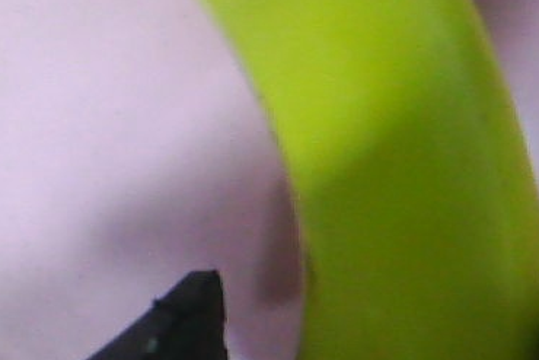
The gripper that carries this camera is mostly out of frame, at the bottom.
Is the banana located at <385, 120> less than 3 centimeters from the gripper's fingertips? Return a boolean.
False
